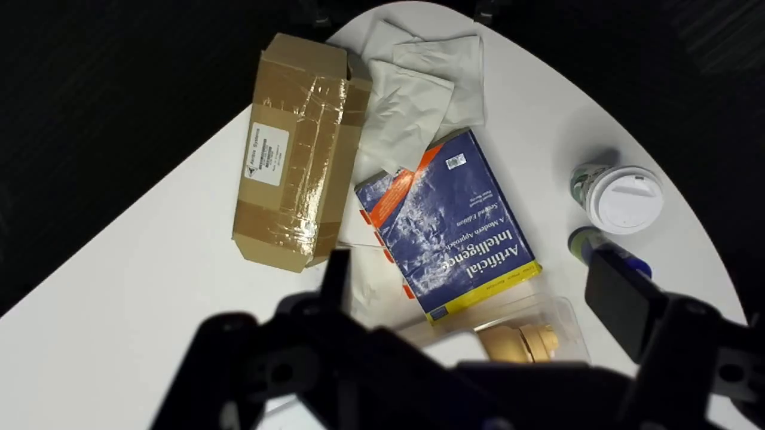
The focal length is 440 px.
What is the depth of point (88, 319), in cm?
71.2
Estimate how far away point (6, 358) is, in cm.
73.0
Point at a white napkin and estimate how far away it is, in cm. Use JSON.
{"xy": [410, 96], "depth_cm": 59.9}
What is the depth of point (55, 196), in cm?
147.5
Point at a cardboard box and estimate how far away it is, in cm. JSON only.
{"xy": [314, 81], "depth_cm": 55.4}
